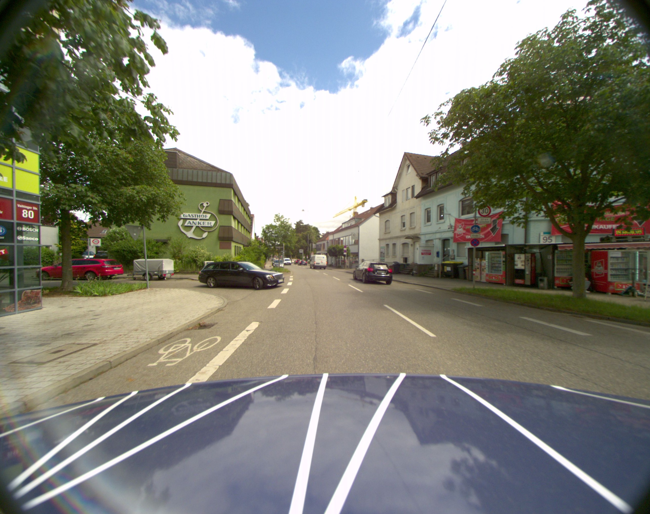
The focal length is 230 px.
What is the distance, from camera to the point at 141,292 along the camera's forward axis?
37.1 ft

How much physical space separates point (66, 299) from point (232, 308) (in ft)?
24.8

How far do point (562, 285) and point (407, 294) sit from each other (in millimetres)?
8183

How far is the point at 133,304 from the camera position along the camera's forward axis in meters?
8.77

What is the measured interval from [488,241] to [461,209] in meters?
3.67

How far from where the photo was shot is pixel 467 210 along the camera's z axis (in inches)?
717

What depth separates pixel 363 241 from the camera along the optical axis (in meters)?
38.3

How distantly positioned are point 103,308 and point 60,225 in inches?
307

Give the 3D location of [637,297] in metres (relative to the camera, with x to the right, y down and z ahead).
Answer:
(13.09, 1.58, 9.61)

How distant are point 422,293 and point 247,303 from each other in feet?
27.0

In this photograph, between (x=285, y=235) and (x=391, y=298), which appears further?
(x=285, y=235)

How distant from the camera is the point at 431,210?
2102cm

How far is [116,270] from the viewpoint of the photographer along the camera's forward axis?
16664 millimetres

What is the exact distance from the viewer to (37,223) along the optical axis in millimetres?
7079

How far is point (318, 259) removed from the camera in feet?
119

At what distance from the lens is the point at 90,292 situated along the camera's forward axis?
9792 mm

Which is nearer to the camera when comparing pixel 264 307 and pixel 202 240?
pixel 264 307

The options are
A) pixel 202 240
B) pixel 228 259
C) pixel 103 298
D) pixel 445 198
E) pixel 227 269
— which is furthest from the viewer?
pixel 202 240

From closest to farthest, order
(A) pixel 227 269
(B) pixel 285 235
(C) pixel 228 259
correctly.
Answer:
1. (A) pixel 227 269
2. (C) pixel 228 259
3. (B) pixel 285 235

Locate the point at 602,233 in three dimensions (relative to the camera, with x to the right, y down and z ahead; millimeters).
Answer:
(14421, -1368, 11905)

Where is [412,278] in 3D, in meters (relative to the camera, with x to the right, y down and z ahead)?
(7.01, 1.58, 18.55)

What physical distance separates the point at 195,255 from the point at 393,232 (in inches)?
847

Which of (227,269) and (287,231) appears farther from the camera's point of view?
(287,231)
